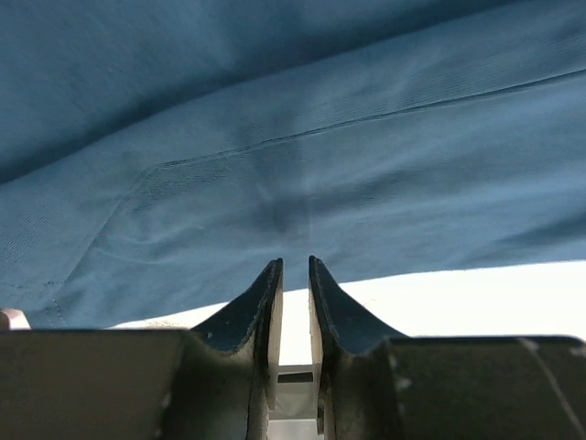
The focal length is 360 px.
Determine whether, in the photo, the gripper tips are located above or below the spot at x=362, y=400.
Above.
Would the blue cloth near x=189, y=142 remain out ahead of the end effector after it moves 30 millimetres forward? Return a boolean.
False
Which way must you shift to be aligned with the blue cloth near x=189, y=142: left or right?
Left.
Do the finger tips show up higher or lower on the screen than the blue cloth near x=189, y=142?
Lower.
